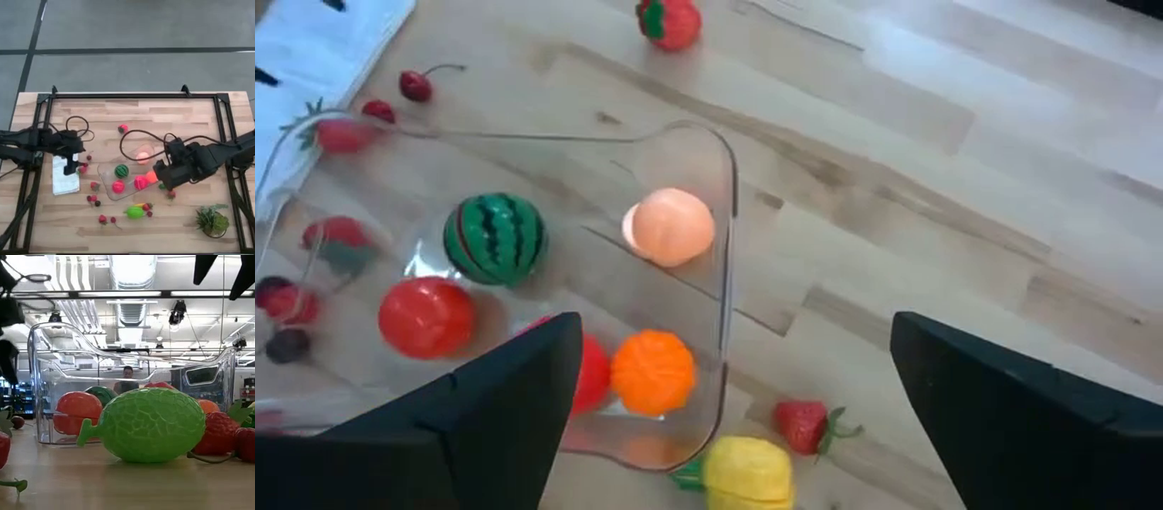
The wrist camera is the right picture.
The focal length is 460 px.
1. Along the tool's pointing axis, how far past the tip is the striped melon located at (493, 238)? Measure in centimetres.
16.9 centimetres
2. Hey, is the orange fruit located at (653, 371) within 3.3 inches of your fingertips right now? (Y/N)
N
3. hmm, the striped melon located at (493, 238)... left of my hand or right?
left
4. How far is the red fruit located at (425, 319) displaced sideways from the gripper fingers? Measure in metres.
left 0.186 metres
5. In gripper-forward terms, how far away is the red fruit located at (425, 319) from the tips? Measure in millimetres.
156 millimetres
